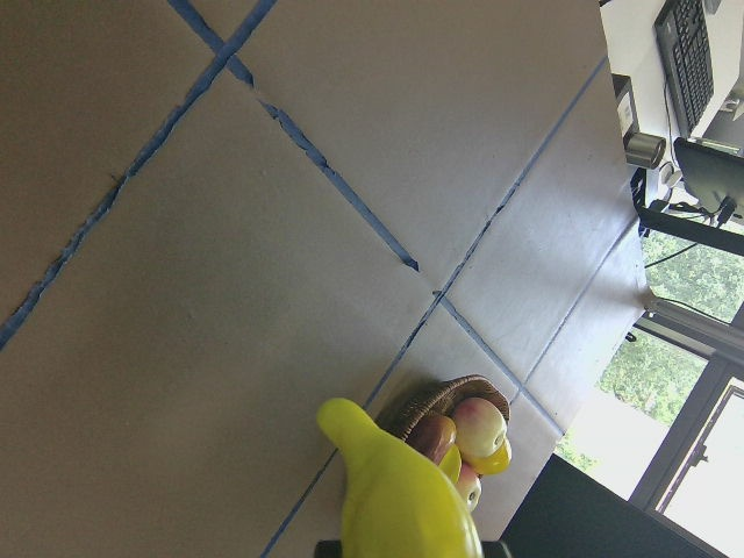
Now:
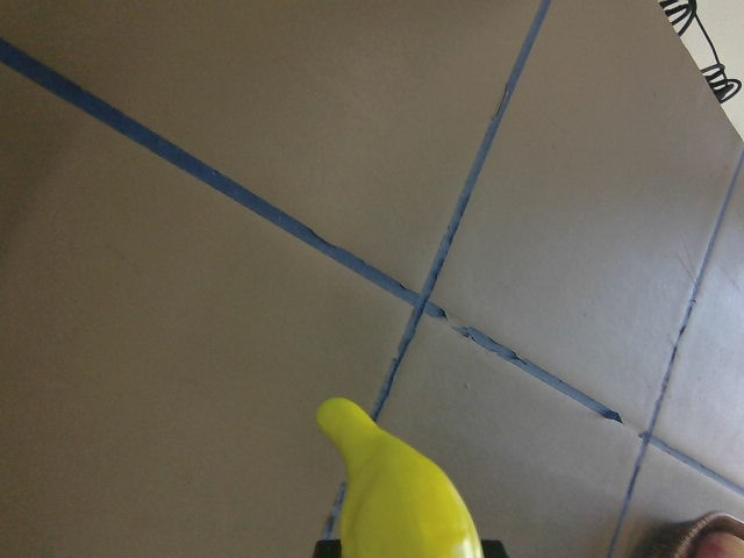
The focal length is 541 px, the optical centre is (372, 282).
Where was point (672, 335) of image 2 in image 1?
[489, 209]
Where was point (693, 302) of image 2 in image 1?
[517, 186]
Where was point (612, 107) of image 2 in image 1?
out of view
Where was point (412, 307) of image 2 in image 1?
[212, 53]
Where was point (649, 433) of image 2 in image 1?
[442, 293]
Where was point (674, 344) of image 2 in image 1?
[489, 219]
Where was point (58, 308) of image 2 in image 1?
out of view
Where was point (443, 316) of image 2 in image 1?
[250, 82]
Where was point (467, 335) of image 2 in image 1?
[275, 116]
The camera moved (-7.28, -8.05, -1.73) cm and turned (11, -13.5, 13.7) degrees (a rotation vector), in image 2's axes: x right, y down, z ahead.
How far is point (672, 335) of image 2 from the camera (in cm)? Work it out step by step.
Same point in image 1: (489, 209)
Lens distortion: small
Corrected for the turn = (489, 209) rotated by (-11, 13.5, -13.7) degrees = (619, 268)
Parallax in y = 268 - 335 = -67 px
Pixels from centre = 268 - 282 = -14 px
Depth = (focal length * move down - pixels from centre * move ahead) / parallax = (541 * (-8.05) - (-14) * (-1.73)) / (-67) = (-4355.05 - 24.22) / (-67) = -4379.27 / (-67) = 65.4 cm
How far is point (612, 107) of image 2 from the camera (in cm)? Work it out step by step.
Same point in image 1: out of view, so can't triangulate
Estimated depth ≈ 53.2 cm
